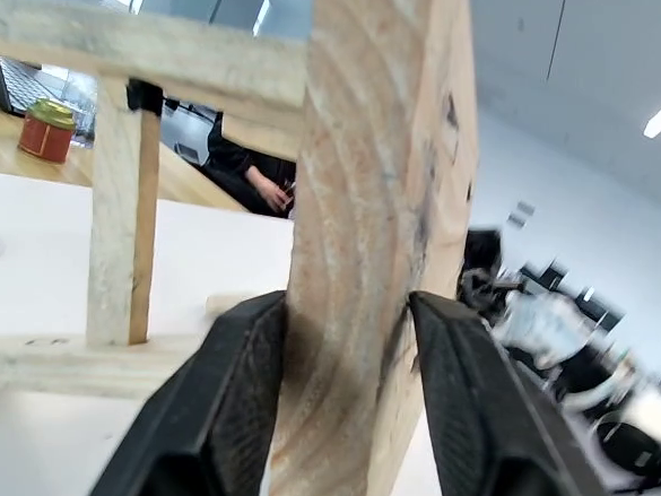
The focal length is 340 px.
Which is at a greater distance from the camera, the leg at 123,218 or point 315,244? Looks like the leg at 123,218.
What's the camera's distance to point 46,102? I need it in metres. The camera is 0.495 m from point 46,102.
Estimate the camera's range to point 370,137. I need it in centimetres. That's 8.2 cm.
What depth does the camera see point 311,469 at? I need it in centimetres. 9.3 cm from the camera.
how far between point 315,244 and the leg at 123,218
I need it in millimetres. About 86 mm, straight-line.
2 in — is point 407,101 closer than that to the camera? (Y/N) N
